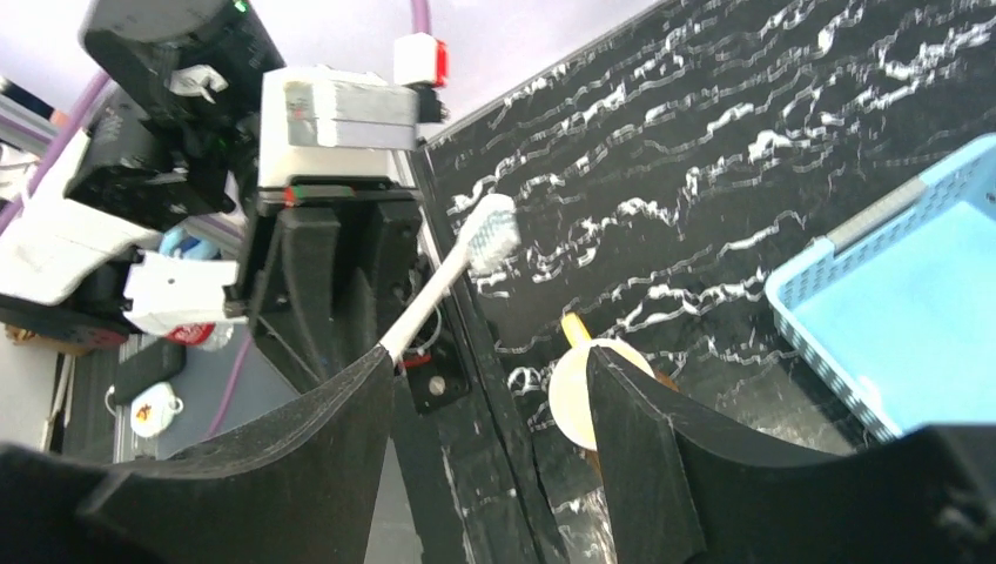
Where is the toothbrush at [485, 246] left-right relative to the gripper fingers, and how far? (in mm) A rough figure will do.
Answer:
left: 2 mm
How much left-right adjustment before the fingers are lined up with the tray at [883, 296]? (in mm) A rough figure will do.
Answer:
right: 337 mm
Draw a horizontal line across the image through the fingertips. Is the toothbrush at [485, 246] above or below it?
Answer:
above
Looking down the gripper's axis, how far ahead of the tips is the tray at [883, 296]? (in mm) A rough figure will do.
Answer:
about 188 mm
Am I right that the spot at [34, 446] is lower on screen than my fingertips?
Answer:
yes
